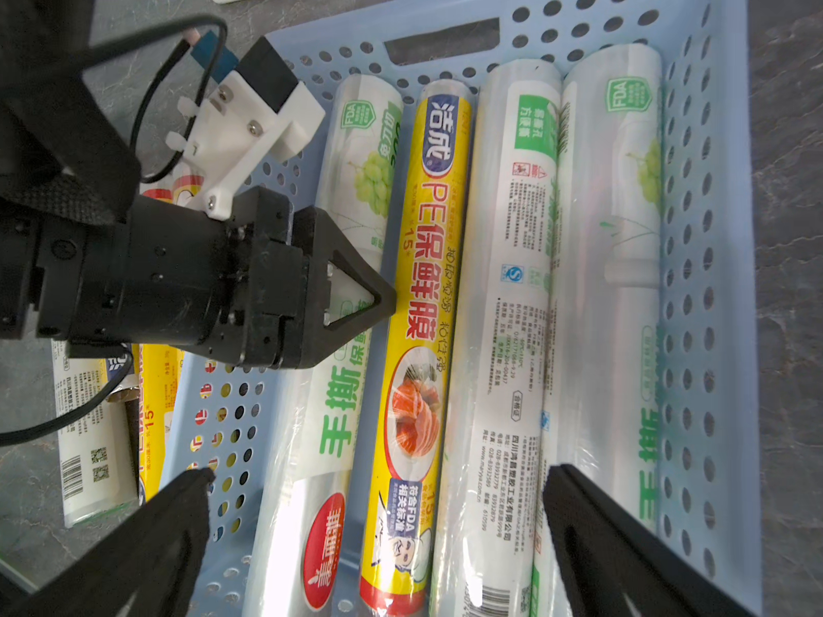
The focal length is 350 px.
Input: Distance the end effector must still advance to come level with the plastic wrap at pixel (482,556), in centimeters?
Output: 3.4
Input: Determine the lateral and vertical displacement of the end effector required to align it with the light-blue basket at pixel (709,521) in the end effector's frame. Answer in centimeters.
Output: right: 11.7, down: 3.1
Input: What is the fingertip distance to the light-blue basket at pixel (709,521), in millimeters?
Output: 122
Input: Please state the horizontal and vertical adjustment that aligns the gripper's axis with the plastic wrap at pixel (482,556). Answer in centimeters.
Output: right: 5.0, down: 8.6
